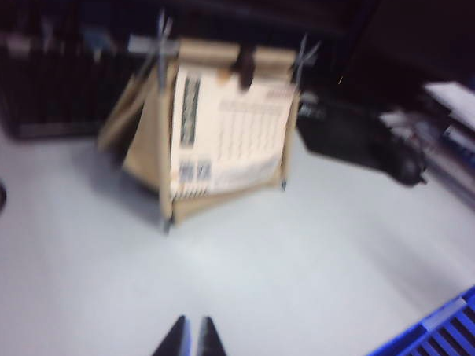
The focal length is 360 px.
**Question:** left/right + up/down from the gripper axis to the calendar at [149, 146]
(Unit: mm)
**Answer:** Left: 64 millimetres; down: 47 millimetres

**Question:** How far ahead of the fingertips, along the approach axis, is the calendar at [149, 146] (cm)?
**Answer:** Approximately 22.2 centimetres

